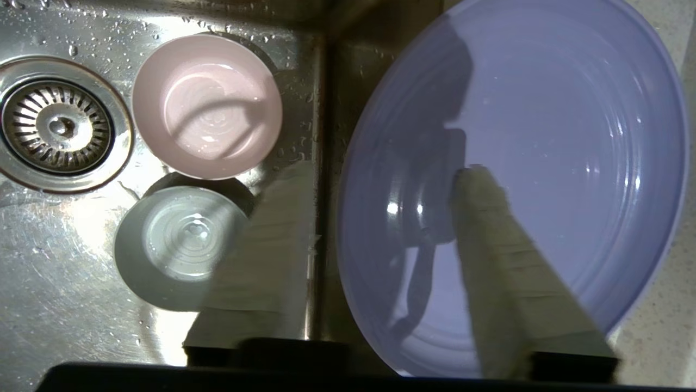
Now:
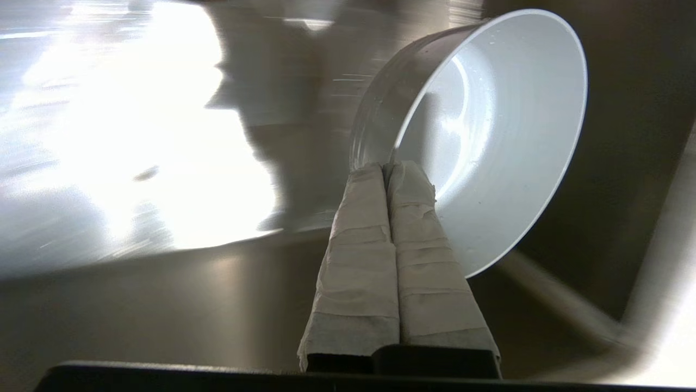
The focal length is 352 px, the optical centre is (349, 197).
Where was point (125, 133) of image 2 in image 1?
out of view
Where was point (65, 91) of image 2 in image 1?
out of view
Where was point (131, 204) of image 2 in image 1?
out of view
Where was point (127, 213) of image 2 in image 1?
out of view
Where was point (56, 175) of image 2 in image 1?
out of view
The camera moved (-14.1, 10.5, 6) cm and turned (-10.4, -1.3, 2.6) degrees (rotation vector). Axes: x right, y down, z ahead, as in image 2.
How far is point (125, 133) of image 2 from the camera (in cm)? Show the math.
In image 1: out of view, so can't triangulate
Estimated depth ≈ 28.9 cm
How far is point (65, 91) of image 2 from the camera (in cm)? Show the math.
In image 1: out of view, so can't triangulate
Estimated depth ≈ 27.1 cm
